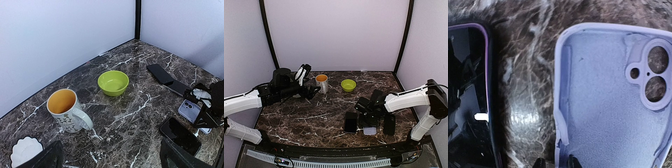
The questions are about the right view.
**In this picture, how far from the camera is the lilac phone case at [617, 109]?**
roughly 8.3 cm

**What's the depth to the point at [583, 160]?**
roughly 9.3 cm

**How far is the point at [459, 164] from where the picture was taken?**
roughly 9.9 cm

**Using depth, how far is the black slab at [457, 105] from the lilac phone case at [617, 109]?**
roughly 10.3 cm

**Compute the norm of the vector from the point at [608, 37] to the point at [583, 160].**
roughly 8.0 cm

